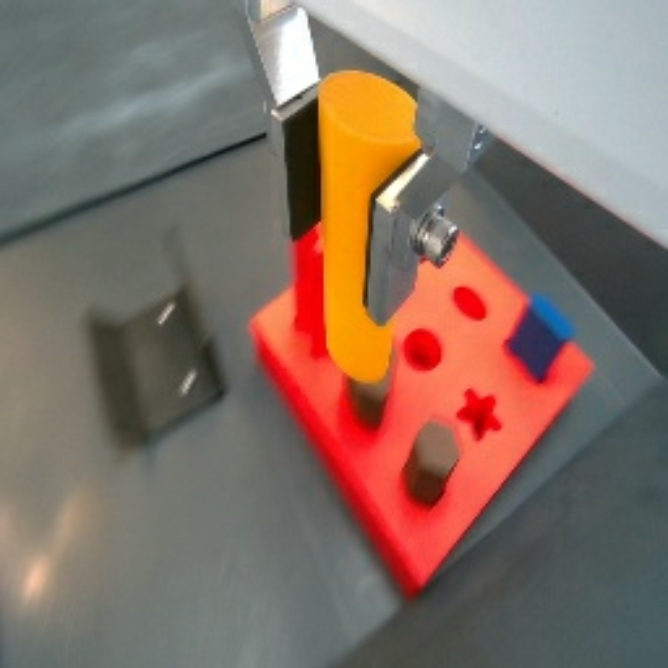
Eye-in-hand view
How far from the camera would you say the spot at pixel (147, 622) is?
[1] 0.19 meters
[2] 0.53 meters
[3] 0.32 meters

[3]

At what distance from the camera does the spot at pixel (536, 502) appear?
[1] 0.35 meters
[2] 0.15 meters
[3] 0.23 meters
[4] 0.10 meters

[1]

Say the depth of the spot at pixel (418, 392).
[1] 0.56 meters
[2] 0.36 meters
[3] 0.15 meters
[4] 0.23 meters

[2]

